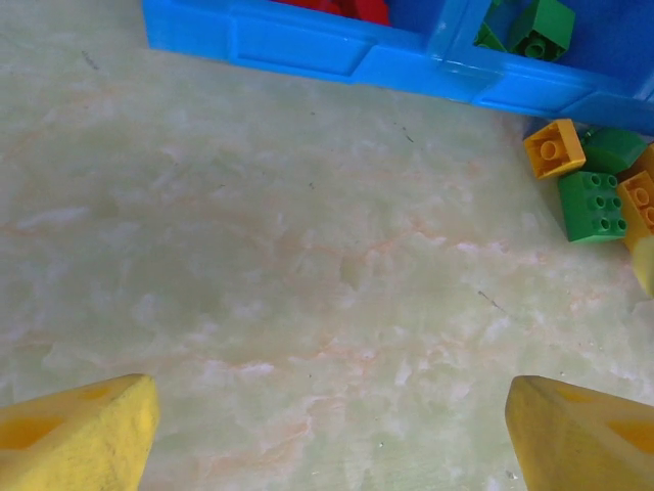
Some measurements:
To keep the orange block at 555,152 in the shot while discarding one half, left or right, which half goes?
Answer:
left
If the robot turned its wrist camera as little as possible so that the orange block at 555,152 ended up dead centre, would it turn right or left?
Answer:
right
